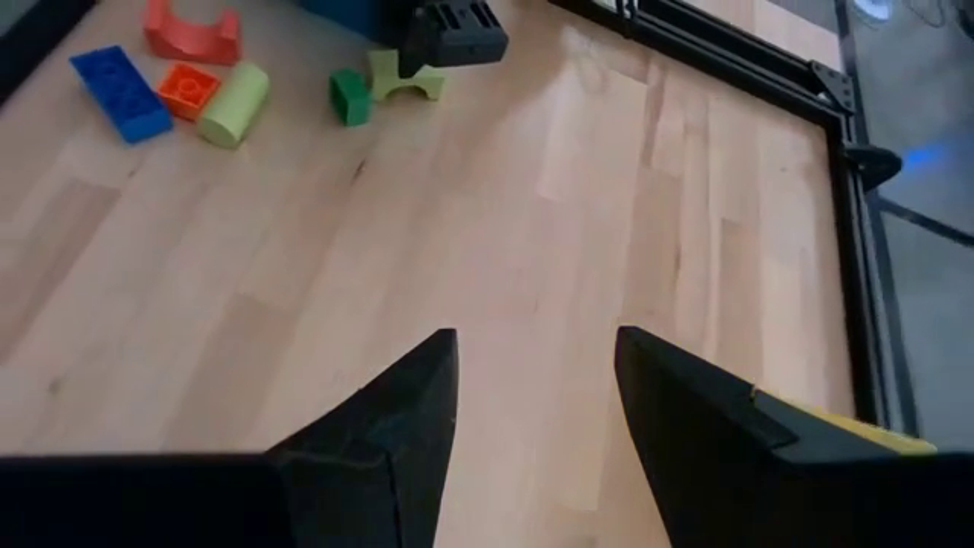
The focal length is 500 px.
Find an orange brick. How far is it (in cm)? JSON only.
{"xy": [192, 87], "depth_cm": 35.2}
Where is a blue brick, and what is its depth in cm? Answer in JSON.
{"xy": [117, 92], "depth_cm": 33.2}
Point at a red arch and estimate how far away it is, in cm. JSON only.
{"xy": [194, 28], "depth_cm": 37.0}
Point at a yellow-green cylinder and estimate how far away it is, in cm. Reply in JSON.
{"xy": [230, 104], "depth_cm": 35.1}
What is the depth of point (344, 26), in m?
0.438
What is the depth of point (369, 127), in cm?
40.8
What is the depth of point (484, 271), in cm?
39.0
